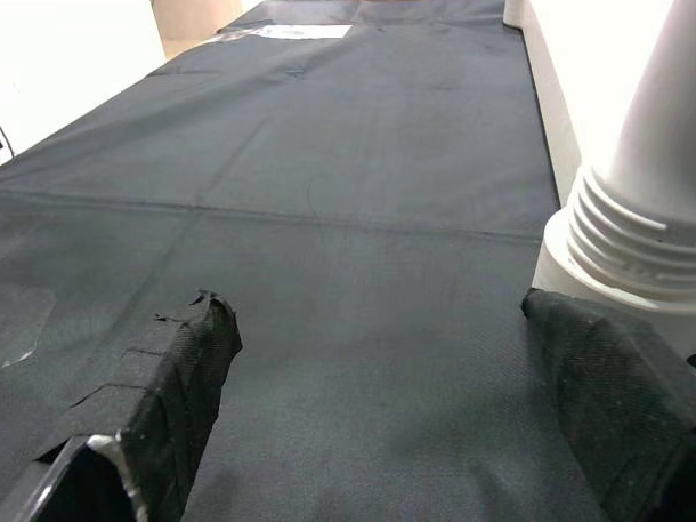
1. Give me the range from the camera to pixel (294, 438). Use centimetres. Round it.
15
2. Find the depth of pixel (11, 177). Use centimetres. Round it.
30
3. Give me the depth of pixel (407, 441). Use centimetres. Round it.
15
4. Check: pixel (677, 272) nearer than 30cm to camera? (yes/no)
yes
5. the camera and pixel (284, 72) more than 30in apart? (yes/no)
no
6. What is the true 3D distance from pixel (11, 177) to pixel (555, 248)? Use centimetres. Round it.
32
